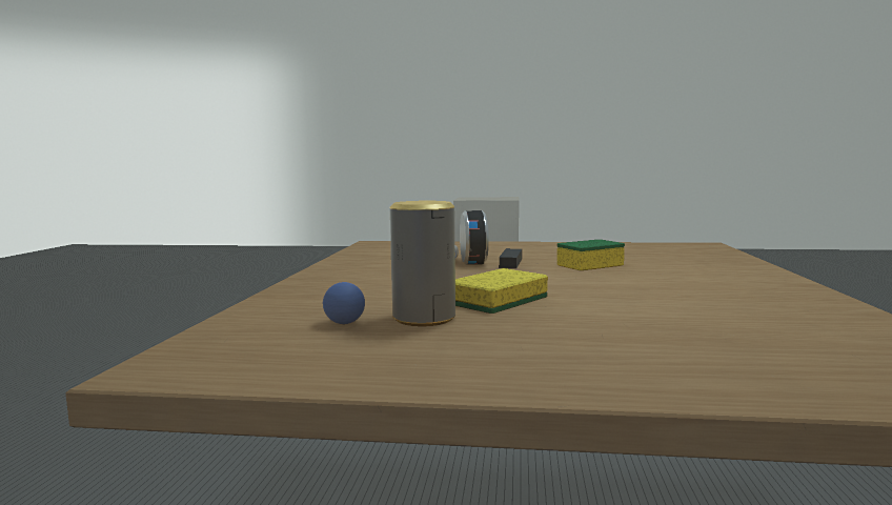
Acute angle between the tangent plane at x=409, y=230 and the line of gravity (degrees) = 0
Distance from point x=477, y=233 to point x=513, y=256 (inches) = 3
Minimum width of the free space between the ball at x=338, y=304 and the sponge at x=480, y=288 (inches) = 4
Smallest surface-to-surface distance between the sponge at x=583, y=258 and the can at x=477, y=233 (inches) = 4
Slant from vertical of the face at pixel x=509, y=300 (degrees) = 2
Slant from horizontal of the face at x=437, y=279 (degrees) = 90
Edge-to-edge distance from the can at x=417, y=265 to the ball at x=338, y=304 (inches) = 1
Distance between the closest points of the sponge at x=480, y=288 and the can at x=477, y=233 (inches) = 6
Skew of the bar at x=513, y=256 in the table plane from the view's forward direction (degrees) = 13
